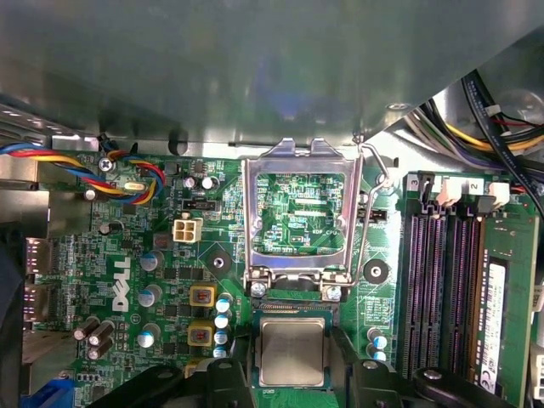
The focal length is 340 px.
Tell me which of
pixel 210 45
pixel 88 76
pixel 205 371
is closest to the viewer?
pixel 210 45

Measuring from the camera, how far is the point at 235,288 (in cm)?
15.9

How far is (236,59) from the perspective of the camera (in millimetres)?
66

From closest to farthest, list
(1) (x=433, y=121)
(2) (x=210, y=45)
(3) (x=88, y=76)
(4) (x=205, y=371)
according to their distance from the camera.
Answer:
1. (2) (x=210, y=45)
2. (3) (x=88, y=76)
3. (4) (x=205, y=371)
4. (1) (x=433, y=121)

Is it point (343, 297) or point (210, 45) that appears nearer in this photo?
point (210, 45)

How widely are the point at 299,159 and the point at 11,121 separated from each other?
115 millimetres

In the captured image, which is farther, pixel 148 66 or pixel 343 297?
pixel 343 297

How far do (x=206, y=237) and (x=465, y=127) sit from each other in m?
0.132

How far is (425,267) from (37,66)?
16.0cm

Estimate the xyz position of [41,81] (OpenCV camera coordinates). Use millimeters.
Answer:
(-60, -33, 86)

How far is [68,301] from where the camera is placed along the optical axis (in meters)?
0.159

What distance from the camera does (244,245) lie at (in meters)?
0.159

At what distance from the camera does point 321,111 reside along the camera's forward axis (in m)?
0.100

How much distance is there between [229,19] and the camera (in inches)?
2.06

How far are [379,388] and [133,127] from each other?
0.130 m

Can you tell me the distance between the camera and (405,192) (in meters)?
0.158

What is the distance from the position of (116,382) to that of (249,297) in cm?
7.6

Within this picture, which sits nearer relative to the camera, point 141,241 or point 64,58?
point 64,58

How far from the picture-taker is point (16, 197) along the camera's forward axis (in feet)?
0.418

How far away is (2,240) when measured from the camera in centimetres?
9.8

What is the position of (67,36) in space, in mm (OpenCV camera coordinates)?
(-37, -31, 61)

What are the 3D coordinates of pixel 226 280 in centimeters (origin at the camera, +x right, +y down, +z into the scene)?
(-2.2, 3.4, 15.9)

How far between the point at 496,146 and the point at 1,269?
19.0 centimetres
